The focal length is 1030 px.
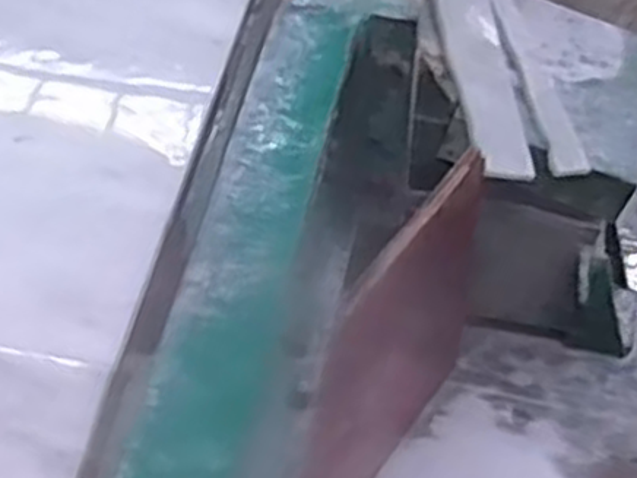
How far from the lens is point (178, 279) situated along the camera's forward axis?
0.603 m

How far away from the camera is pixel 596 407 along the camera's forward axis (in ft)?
4.447

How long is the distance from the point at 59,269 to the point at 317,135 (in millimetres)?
196

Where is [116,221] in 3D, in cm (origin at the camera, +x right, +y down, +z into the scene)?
(-11.6, -0.9, 59.0)

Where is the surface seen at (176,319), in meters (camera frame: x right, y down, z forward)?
(-0.082, 0.047, 0.585)

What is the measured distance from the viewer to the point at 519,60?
122.7cm

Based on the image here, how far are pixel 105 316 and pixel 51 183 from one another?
4.05 inches

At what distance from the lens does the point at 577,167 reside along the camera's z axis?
44.99 inches

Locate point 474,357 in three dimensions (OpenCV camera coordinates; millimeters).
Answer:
(214, 165, 1410)

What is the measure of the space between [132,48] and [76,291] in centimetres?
20.3

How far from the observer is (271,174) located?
2.138 ft

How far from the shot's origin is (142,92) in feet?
2.186

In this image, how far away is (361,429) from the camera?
1140 mm

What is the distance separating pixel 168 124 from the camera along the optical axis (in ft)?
2.155

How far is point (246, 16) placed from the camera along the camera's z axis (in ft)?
2.335
